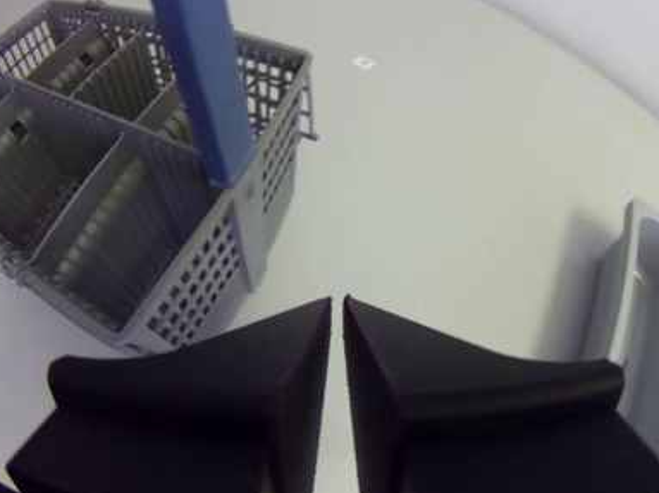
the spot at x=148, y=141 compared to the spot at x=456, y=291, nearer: The spot at x=148, y=141.
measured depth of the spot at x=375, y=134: 30.5 cm.
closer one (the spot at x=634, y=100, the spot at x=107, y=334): The spot at x=107, y=334.
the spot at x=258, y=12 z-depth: 37.0 cm.
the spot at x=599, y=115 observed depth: 35.9 cm.
